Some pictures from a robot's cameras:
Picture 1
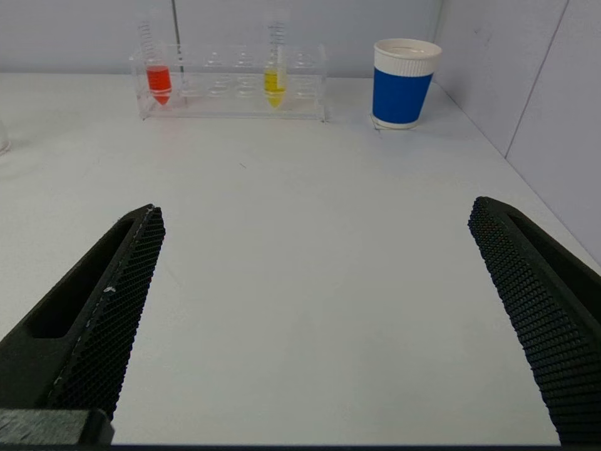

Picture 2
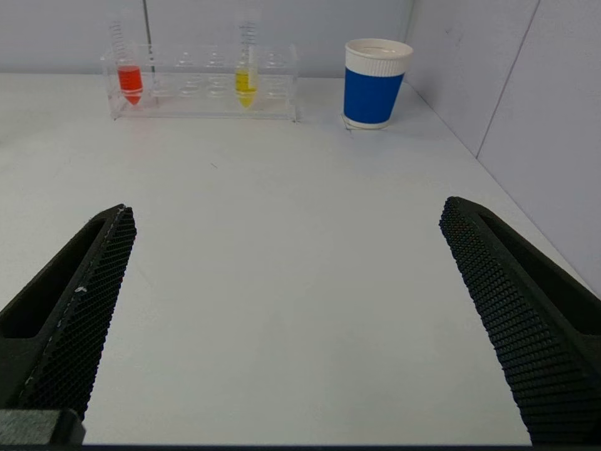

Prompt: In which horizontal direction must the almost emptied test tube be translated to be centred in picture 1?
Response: Right

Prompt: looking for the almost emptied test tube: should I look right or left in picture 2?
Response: Left

